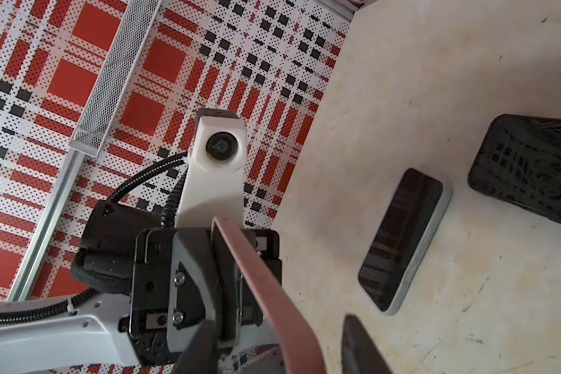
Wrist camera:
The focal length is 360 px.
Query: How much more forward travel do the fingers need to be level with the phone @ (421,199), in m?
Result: Approximately 0.257 m
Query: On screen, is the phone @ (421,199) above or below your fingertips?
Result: Above
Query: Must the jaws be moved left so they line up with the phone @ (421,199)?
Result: No
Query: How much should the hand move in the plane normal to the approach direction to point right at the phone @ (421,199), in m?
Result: Right 0.165 m; down 0.145 m
